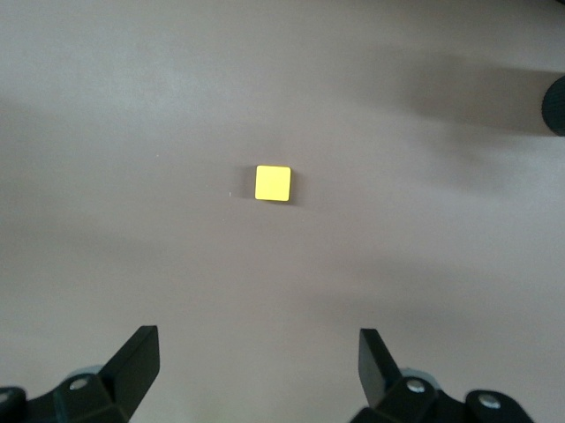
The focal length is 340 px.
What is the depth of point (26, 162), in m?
0.55
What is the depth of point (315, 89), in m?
0.53
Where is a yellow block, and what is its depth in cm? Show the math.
Pixel: (274, 178)
Opposite edges: (271, 200), (274, 166)
Apparent span = √((274 - 271)² + (200 - 166)²) = 34 px
Physical span ≈ 5.1 cm
Depth = focal length × physical span / apparent span = 340 × 5.1 / 34 = 51.0 cm
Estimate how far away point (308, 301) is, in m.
0.58
